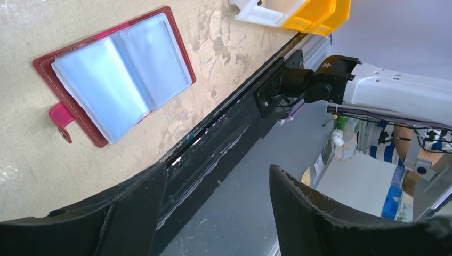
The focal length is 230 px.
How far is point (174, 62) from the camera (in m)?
0.30
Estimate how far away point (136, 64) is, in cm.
25.8
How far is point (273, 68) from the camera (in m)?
0.49
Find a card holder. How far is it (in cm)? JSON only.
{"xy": [148, 65], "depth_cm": 26.9}
